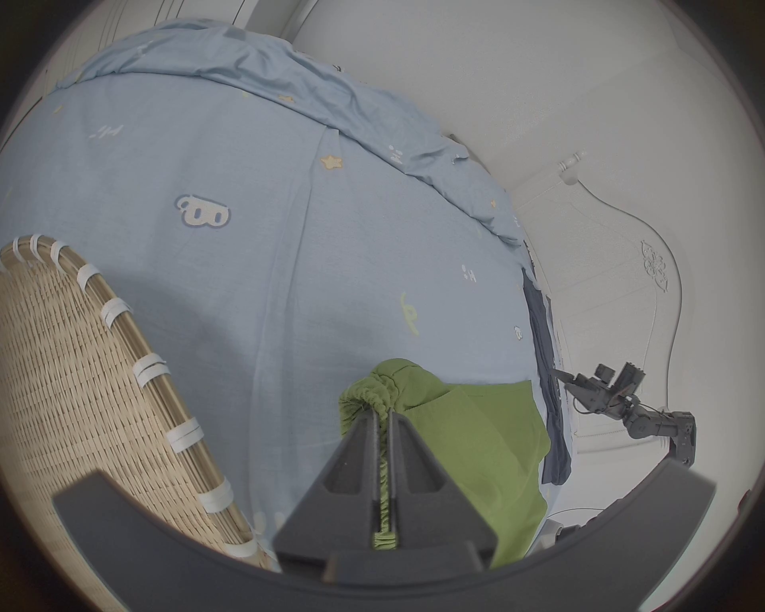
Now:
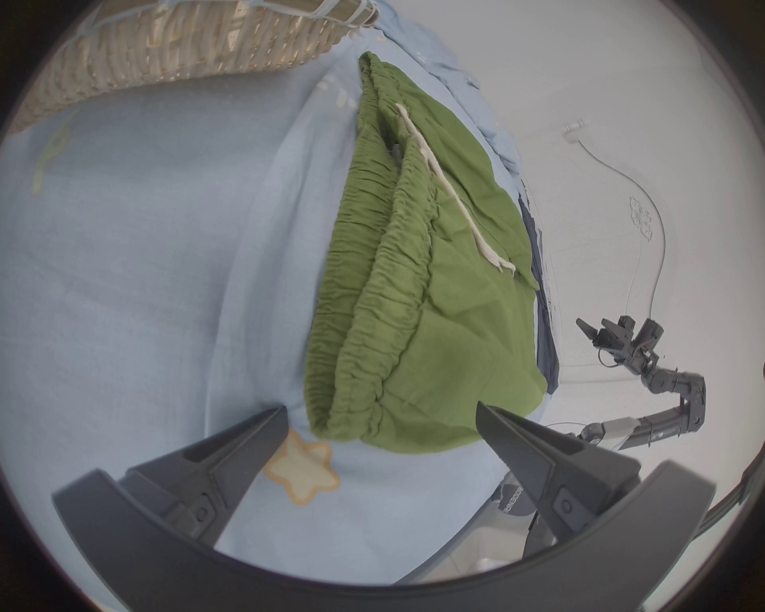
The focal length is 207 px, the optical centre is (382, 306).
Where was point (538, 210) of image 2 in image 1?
[545, 272]
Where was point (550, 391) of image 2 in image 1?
[561, 483]
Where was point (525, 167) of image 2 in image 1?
[525, 220]
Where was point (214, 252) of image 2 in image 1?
out of view
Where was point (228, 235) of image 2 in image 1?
out of view
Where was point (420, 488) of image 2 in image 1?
out of view
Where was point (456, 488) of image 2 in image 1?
out of view
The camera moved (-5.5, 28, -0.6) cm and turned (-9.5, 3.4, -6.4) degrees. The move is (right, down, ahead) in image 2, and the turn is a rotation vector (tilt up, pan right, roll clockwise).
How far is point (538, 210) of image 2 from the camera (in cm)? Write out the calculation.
Same point in image 1: (545, 272)
Lens distortion: too large to triangulate
Estimated depth ≈ 88.2 cm
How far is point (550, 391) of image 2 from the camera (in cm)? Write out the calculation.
Same point in image 1: (561, 483)
Lens distortion: too large to triangulate
Estimated depth ≈ 52.4 cm
